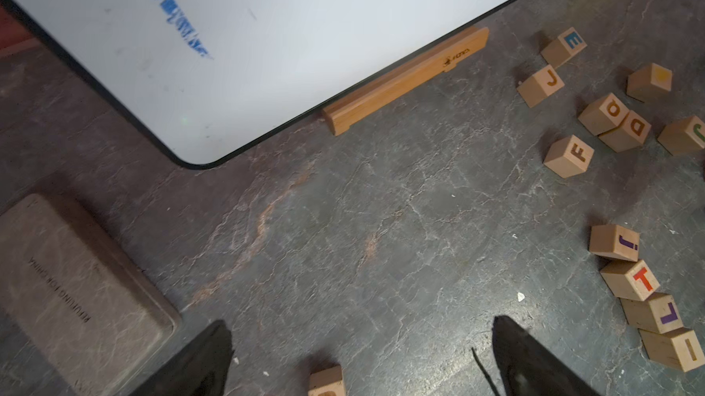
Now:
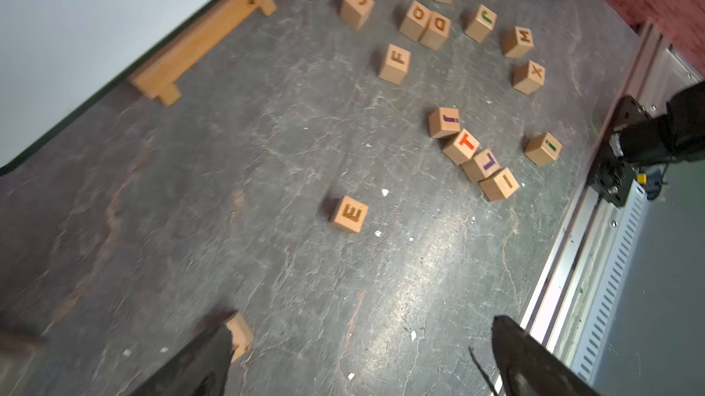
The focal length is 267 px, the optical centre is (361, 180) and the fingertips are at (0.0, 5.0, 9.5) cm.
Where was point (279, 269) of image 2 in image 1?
[389, 337]
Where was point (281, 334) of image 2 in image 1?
out of view
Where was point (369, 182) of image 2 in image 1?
[505, 279]
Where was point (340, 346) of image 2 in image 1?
out of view
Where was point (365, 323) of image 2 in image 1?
out of view
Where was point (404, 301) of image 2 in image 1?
out of view
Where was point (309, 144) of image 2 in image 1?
[452, 214]
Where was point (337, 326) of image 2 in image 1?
out of view
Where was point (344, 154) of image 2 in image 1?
[486, 237]
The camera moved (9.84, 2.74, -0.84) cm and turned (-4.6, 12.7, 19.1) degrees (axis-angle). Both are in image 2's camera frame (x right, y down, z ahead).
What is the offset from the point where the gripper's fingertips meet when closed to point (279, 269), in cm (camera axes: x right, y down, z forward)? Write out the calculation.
Match in image 1: (389, 337)
Lens distortion: small
With the camera's turn undone = (389, 337) rotated by (4.6, -12.7, -19.1) degrees = (374, 300)
Parallax in x = 374 − 279 = 95 px
Pixels from centre = 374 − 361 = 13 px
Depth = (focal length × move right − pixels from centre × move ahead) / parallax = (267 × 9.84 − 13 × (-0.84)) / 95 = (2627.28 − (-10.92)) / 95 = 2638.2 / 95 = 27.8 cm
Right of the camera ≈ -8.5 cm
Down from the camera ≈ 8.7 cm
From the fingertips = (right, down, depth) − fingertips = (-8.5, 8.7, 27.8) − (0.0, 5.0, 9.5) = (-8.5, 3.7, 18.3) cm
Between the fingers? no
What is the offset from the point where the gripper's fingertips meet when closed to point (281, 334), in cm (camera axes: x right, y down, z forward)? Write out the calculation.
Match in image 1: out of view, so can't triangulate
Depth ≈ 27.3 cm
Right of the camera ≈ -8.2 cm
Down from the camera ≈ 14.8 cm
From the fingertips = (right, down, depth) − fingertips = (-8.2, 14.8, 27.3) − (0.0, 5.0, 9.5) = (-8.2, 9.8, 17.8) cm
Between the fingers? no
